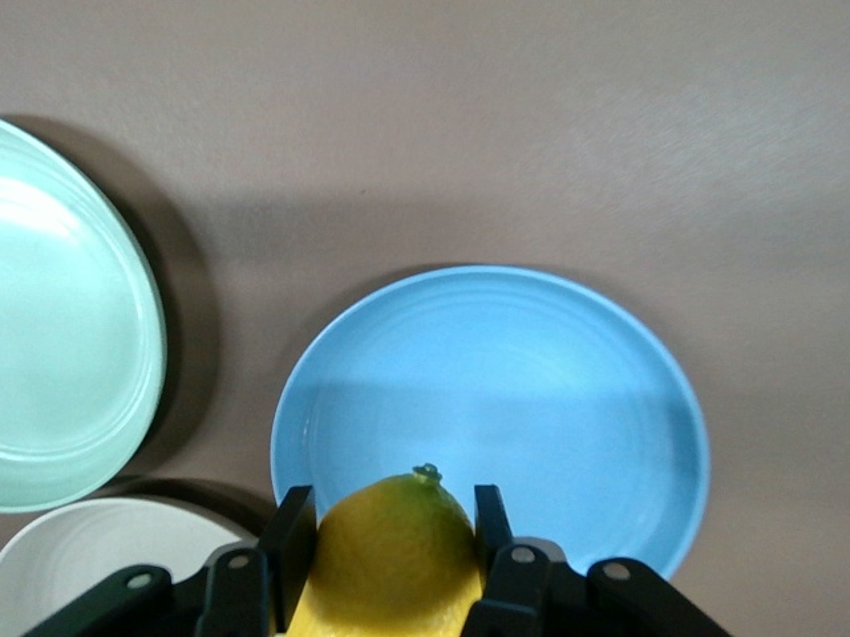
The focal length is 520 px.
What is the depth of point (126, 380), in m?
0.246
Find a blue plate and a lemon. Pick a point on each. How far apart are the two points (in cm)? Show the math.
Blue plate: at (500, 374), depth ≈ 23.5 cm
Lemon: at (393, 571), depth ≈ 12.6 cm
Difference in the image plane ≈ 5.5 cm
Depth difference = 23.5 − 12.6 = 10.9 cm
Total distance = √(difference in the image plane² + depth difference²) = √(5.5² + 10.9²) = 12.2 cm
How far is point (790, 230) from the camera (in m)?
0.219
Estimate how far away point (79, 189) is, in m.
0.227
